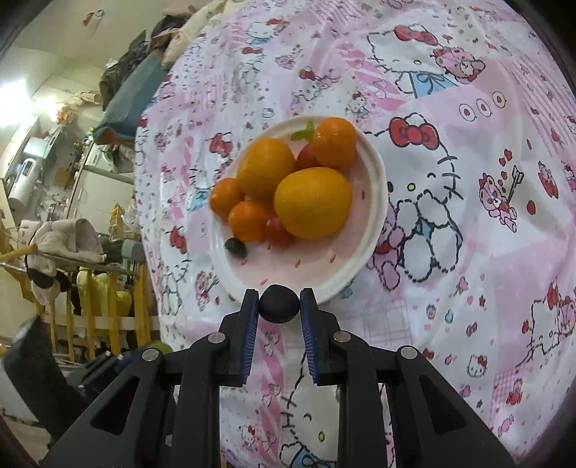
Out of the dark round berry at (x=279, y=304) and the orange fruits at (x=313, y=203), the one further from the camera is the orange fruits.
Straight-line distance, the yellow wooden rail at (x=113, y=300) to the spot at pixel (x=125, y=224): seven hundred twenty-eight millimetres.
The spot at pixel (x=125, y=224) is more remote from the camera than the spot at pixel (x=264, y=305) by one thousand five hundred forty-four millimetres.
